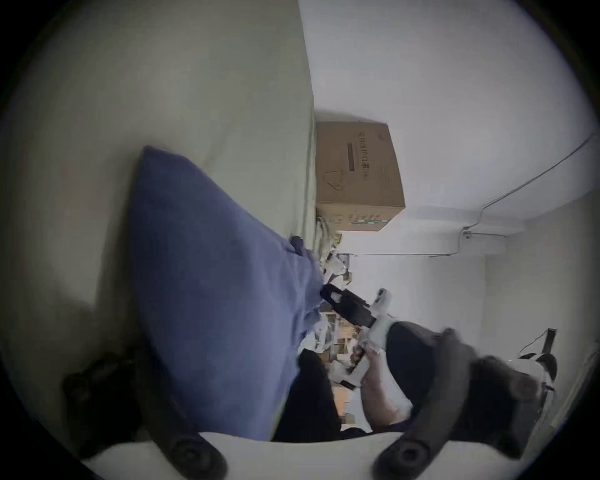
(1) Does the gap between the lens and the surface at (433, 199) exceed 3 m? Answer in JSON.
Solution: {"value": false}
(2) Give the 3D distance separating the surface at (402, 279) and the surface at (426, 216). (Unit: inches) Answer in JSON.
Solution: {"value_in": 63.5}
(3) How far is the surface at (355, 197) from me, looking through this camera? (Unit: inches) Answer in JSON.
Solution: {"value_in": 34.0}
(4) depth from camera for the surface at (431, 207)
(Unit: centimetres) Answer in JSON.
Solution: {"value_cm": 207.2}
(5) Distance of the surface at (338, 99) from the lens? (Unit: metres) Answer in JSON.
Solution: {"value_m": 0.789}
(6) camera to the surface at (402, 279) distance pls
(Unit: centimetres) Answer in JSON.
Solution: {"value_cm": 336.9}
